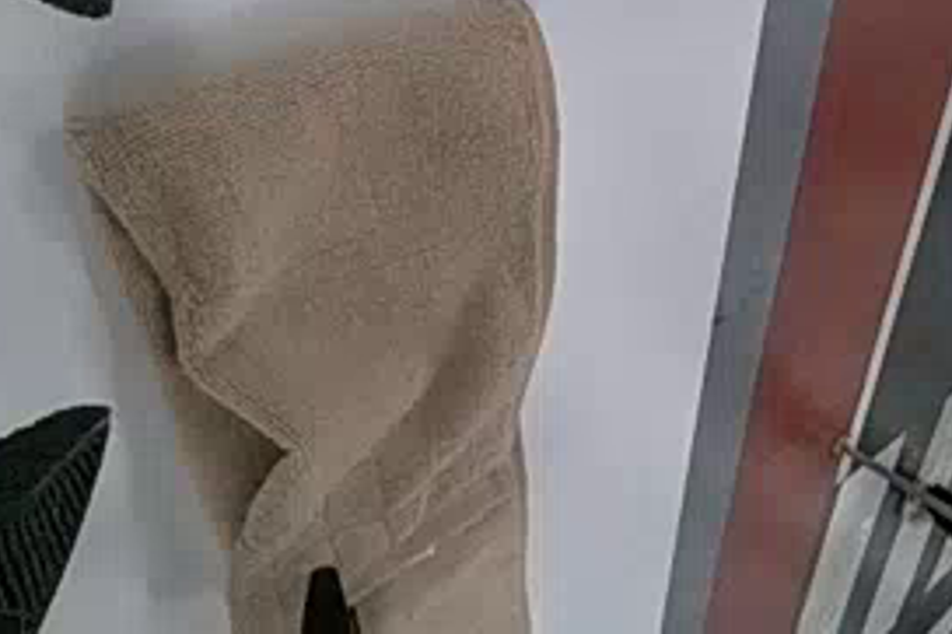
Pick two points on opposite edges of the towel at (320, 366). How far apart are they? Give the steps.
Physical span ≈ 17.3 cm
Edge pixels: (171, 411), (550, 297)
Span in the image = √((550 − 171)² + (411 − 297)²) = 396 px
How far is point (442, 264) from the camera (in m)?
0.326
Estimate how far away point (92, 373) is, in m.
0.277
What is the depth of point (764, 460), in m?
2.696
